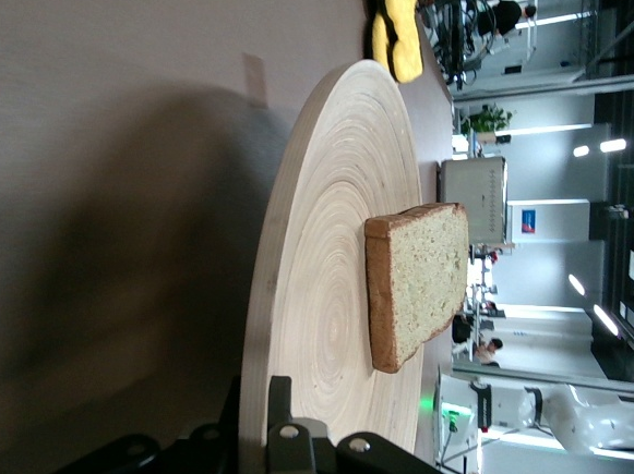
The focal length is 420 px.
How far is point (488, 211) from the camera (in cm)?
112.8
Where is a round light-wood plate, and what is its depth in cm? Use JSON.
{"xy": [348, 168], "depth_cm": 23.8}
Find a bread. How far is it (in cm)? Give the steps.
Location: (417, 247)
Endpoints: (415, 208), (420, 345)
Apparent size = √((420 − 415)² + (345 − 208)²) = 137 px
Actual size ≈ 10.6 cm
Distance from the camera = focal length × actual size / apparent size = 420 × 10.6 / 137 = 32.5 cm
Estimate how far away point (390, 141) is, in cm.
27.6
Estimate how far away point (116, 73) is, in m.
0.152
